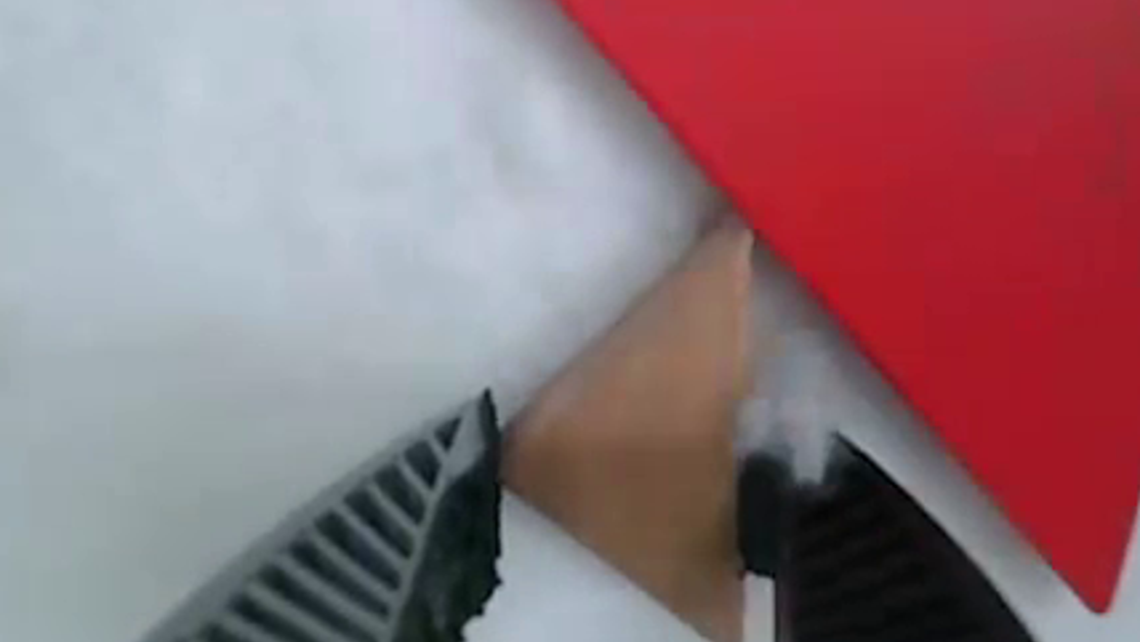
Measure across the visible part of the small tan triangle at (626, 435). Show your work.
Real span ≈ 2.1 cm
Endpoints: (513, 431), (731, 440)
Span in the image = √((731 - 513)² + (440 - 431)²) = 218 px
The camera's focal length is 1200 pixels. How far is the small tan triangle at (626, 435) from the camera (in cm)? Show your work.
Distance from the camera = focal length · real span / span in the image = 1200 · 2.1 / 218 = 11.6 cm
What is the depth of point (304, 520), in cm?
10.1
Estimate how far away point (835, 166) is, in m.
0.103
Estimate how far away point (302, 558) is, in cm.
9.9
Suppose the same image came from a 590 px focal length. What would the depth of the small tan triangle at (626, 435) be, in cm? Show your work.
Distance from the camera = focal length · real span / span in the image = 590 · 2.1 / 218 = 5.7 cm
